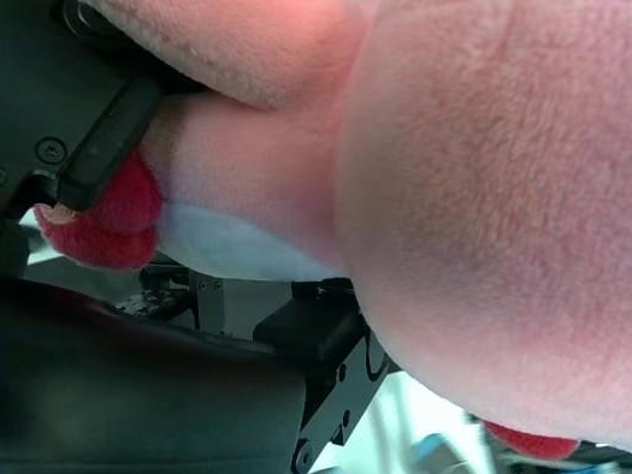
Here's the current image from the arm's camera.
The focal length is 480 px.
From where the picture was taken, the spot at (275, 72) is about 6.9 cm away.
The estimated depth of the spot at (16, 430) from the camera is 5.2 cm.
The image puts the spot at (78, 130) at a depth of 6.8 cm.
